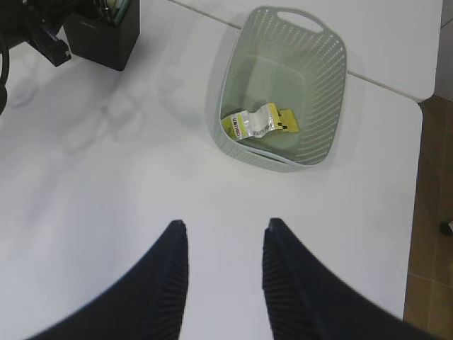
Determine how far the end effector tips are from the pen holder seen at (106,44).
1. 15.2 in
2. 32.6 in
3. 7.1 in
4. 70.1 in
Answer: 1. 15.2 in
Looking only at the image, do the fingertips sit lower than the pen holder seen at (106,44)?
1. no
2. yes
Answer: 2. yes
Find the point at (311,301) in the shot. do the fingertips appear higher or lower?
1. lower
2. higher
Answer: 2. higher
